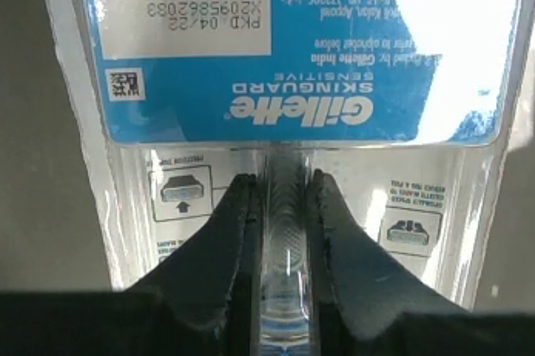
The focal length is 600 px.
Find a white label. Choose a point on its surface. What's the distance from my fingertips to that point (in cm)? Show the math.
Where the fingertips would meet: at (286, 188), depth ~ 14.9 cm
White label: at (190, 10), depth ~ 10.8 cm
Forward = object depth - fingertip depth = 10.8 - 14.9 = -4.1 cm
Right of the fingertips ~ -1.7 cm
Down from the fingertips ~ -3.7 cm
Straight-line distance = sqrt(forward**2 + right**2 + down**2) = sqrt((-4.1)**2 + (-1.7)**2 + (-3.7)**2) = 5.8 cm
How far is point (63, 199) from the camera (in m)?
0.232
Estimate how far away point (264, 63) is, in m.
0.113
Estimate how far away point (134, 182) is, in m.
0.145
